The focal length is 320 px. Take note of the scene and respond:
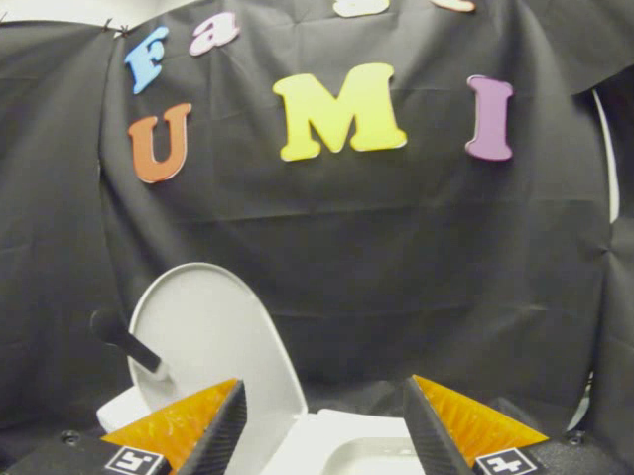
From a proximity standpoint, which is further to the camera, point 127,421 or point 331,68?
point 331,68

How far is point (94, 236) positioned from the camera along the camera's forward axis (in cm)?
111.9

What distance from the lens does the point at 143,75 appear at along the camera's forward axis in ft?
3.49

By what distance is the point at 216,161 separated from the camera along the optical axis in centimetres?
109.2

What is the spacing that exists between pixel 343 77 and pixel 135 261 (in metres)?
1.19

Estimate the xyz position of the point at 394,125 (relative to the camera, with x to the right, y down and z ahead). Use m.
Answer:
(0.224, -0.386, 0.878)

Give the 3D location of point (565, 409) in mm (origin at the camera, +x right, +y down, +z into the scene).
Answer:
(879, 682, 698)

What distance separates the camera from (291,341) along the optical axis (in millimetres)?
1182

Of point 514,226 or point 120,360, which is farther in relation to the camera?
point 120,360

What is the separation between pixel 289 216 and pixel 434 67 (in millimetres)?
734

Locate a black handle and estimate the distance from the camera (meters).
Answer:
(125, 341), 0.297 meters

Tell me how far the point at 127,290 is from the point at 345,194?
1068 mm

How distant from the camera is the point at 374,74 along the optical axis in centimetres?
85.0

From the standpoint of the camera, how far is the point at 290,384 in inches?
25.57

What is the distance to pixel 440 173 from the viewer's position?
2.906 ft

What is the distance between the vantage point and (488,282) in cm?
92.1

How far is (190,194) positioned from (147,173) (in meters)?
0.26
